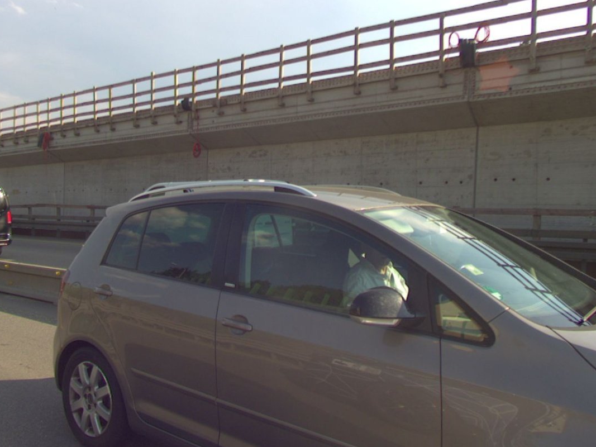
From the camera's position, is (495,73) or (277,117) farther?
(277,117)

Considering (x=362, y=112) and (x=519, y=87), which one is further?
(x=362, y=112)

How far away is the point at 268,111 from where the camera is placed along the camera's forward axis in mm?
18147

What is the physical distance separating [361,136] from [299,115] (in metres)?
2.01

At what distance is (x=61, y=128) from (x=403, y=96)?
16861 millimetres

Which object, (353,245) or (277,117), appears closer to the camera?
(353,245)

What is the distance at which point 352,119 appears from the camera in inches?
655

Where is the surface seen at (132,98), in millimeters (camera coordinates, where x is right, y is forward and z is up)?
(-6715, 21776, 4942)

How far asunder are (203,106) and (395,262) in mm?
17245

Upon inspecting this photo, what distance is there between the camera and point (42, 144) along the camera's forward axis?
26.0 meters

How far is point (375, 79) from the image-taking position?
52.6ft

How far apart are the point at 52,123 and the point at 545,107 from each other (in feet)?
69.2

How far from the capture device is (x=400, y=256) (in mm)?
3758

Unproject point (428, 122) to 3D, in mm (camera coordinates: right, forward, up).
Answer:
(3537, 15872, 2734)

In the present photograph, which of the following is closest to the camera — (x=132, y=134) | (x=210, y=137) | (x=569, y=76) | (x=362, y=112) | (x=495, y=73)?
(x=569, y=76)

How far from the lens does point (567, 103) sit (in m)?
13.8

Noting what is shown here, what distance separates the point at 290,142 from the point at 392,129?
3.74 m

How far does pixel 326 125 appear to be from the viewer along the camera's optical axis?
17.3 metres

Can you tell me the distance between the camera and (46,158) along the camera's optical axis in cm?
2652

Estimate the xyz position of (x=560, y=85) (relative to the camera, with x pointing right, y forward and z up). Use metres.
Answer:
(5.94, 13.51, 3.10)

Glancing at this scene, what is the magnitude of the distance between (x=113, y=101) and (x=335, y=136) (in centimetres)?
1046

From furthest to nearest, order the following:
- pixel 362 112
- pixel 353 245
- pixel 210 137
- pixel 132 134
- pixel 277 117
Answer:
1. pixel 132 134
2. pixel 210 137
3. pixel 277 117
4. pixel 362 112
5. pixel 353 245

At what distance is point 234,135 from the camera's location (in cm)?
1941
